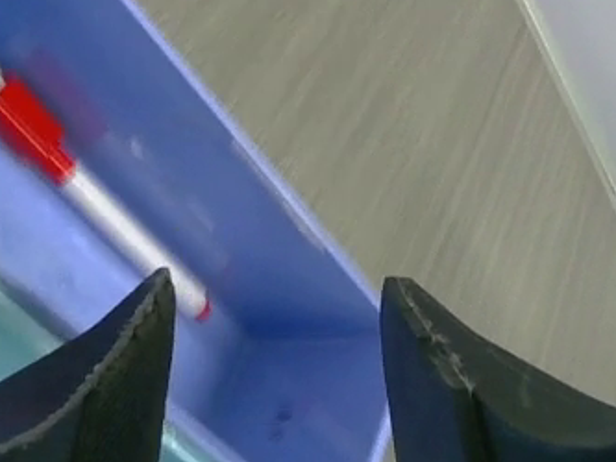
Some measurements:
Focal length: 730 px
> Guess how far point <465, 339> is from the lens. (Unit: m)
Approx. 0.105 m.
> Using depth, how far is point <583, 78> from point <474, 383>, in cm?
Approx. 62.2 cm.
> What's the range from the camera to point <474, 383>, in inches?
Approx. 3.5 in.
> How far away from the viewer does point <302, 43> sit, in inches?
Approx. 12.9 in.
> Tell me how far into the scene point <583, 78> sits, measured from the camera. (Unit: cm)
Approx. 64.6 cm.
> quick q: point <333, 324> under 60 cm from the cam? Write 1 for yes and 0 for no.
1
